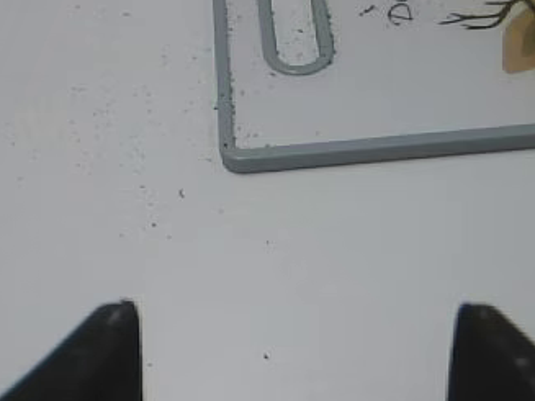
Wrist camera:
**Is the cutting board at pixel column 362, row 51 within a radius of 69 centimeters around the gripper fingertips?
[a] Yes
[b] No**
[a]

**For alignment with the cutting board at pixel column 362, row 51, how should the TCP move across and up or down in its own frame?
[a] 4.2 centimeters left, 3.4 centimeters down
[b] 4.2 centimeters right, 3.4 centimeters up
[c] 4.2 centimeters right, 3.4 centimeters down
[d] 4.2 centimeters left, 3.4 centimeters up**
[c]

